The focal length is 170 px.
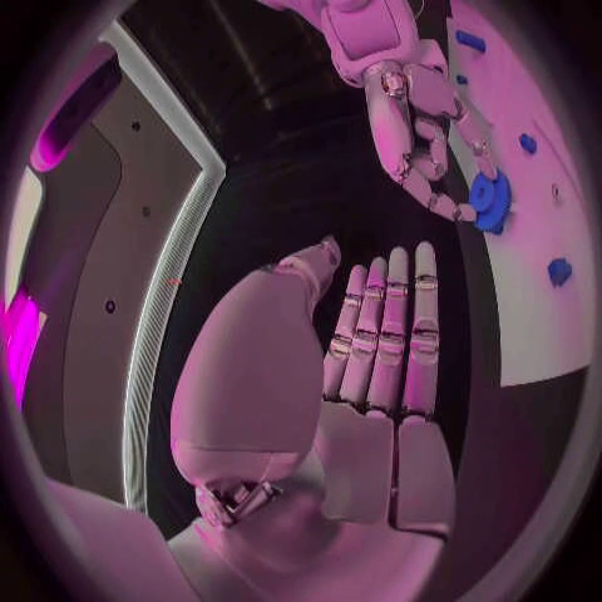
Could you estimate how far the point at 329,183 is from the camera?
810mm

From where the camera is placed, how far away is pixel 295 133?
114.5 centimetres

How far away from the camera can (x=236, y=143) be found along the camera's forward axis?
1273 millimetres

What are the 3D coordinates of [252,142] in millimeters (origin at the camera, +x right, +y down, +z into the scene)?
(-474, -1170, 1260)

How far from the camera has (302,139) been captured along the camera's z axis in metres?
1.08

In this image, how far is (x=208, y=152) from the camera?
4.003 ft

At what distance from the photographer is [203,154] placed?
1.19m

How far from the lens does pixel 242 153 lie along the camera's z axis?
4.484 ft

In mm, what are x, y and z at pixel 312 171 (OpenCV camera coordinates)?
(52, -619, 897)

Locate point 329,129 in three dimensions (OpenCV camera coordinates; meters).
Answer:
(0.185, -1.010, 0.999)

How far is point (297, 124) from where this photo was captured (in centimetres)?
108.3

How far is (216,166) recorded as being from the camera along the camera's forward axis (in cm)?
131.4
